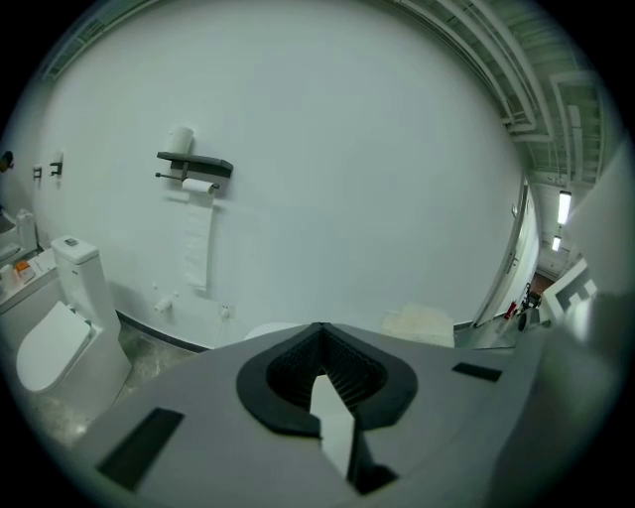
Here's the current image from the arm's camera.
In camera coordinates, the point at (x=450, y=203) has a depth of 644 millimeters.
The direct distance between the point at (x=315, y=336) and the point at (x=279, y=274) works out to 540 millimeters.
Measured in 3D, the distance from the point at (x=355, y=198) to the point at (x=190, y=330) is 1088 millimeters.
